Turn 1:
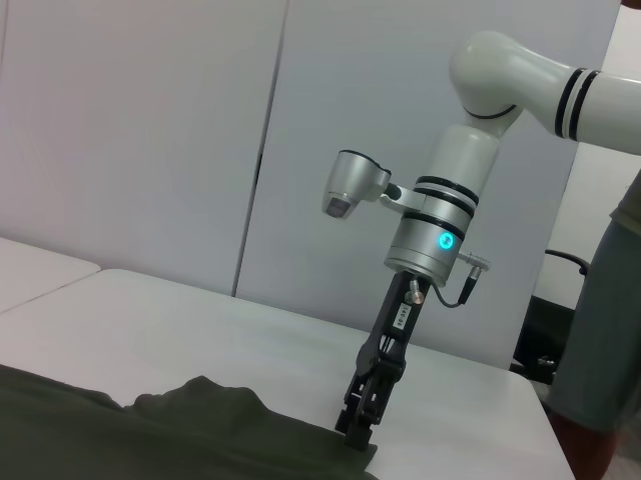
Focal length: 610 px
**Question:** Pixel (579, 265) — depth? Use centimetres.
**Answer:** 214.3 cm

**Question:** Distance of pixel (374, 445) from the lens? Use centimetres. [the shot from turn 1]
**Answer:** 52.5 cm

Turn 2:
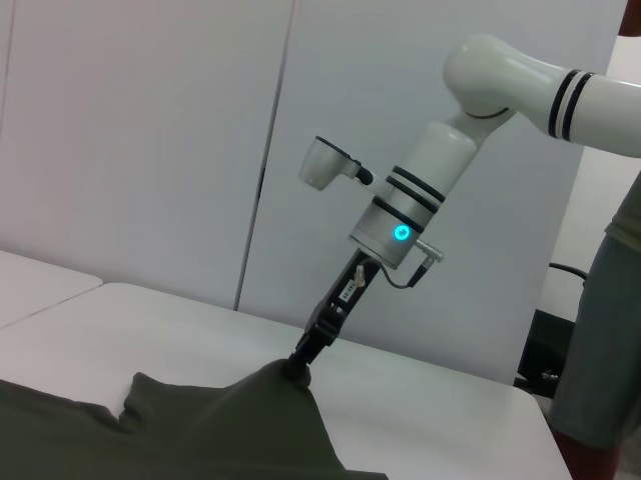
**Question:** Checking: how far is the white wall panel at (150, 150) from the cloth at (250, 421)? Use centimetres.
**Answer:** 44.7 cm

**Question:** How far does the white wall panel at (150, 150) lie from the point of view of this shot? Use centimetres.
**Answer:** 83.2 cm

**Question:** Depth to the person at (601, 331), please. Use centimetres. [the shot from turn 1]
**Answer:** 111.7 cm

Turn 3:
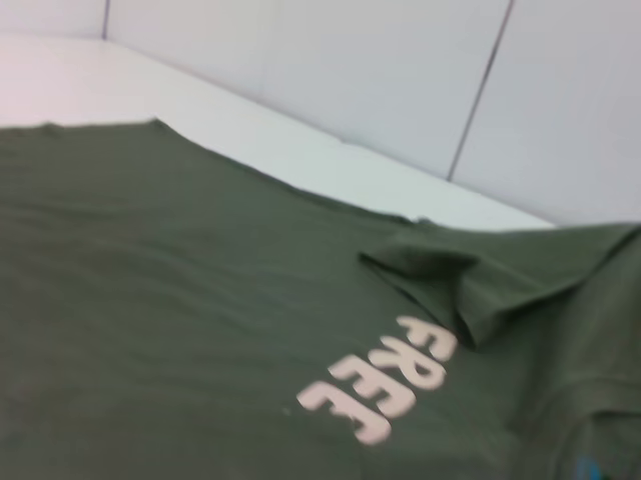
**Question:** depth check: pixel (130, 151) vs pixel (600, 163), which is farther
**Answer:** pixel (600, 163)

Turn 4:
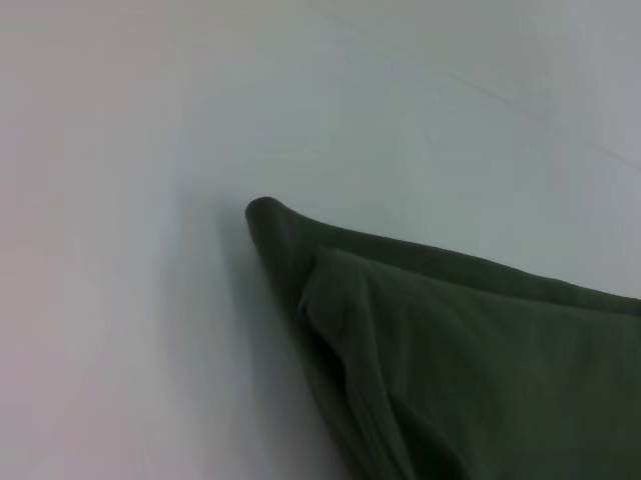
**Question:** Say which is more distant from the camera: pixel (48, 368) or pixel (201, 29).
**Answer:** pixel (201, 29)

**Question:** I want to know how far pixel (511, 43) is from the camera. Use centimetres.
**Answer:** 46.5 cm

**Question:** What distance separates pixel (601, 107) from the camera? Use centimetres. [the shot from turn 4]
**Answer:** 50.2 cm

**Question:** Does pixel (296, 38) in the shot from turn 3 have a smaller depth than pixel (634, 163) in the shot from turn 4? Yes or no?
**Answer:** no

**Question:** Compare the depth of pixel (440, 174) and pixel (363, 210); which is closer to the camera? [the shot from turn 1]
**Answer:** pixel (440, 174)

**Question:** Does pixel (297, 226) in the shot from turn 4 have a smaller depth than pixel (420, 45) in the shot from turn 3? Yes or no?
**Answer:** yes

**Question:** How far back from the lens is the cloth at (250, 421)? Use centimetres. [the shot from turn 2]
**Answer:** 52.7 cm

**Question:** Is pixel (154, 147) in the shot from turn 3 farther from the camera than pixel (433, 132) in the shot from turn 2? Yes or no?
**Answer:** yes

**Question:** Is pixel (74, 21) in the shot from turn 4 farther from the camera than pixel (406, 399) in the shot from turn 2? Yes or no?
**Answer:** no

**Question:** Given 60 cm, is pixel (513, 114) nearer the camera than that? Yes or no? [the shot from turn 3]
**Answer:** no

